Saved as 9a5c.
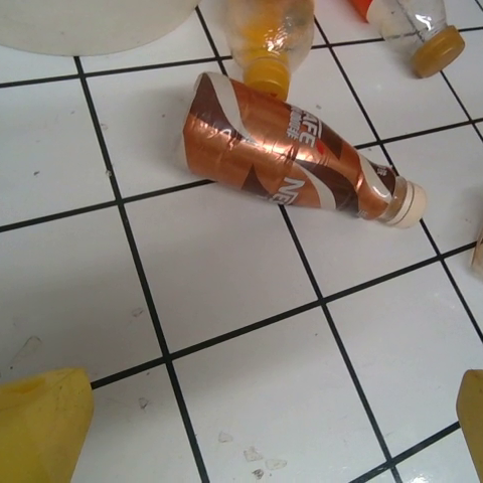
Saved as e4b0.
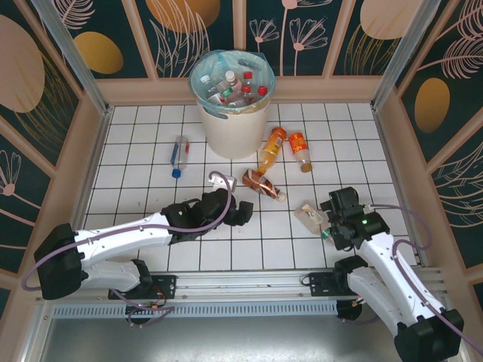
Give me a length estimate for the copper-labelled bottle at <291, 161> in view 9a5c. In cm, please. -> 14.4 cm
